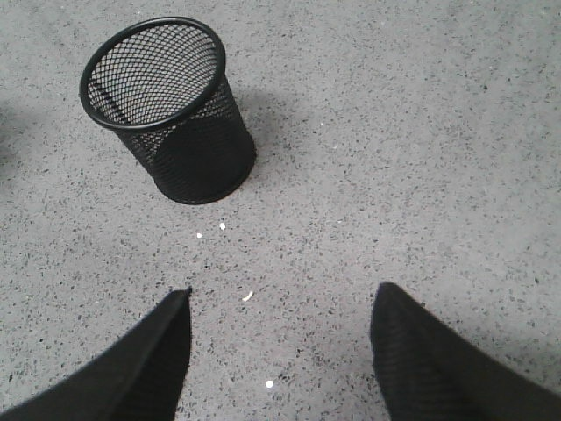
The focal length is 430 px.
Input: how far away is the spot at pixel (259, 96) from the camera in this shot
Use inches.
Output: 14.3 inches
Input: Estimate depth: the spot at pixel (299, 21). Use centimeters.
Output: 40.0 centimeters
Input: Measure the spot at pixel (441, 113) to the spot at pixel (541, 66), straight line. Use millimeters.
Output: 87 millimeters
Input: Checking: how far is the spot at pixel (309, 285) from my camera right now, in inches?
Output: 10.9 inches
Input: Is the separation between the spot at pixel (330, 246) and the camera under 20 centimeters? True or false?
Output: False
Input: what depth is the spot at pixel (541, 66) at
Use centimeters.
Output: 33.0 centimeters
